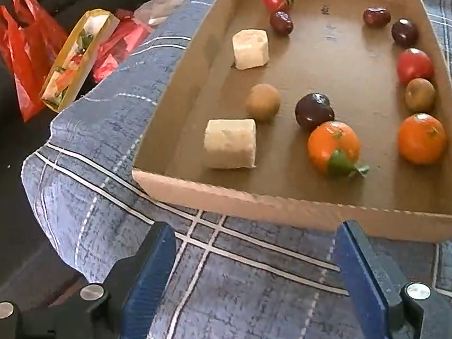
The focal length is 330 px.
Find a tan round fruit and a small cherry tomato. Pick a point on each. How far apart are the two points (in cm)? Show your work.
Tan round fruit: pixel (263, 100), depth ≈ 23.1 cm
Small cherry tomato: pixel (413, 64), depth ≈ 24.3 cm
Offset across the image ≈ 13.0 cm
Depth offset = 24.3 - 23.1 = 1.2 cm
Straight-line distance = √(offset across the image² + depth offset²) = √(13.0² + 1.2²) = 13.1 cm
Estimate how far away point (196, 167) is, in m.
0.23
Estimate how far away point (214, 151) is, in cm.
20.6
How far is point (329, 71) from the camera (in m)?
0.27
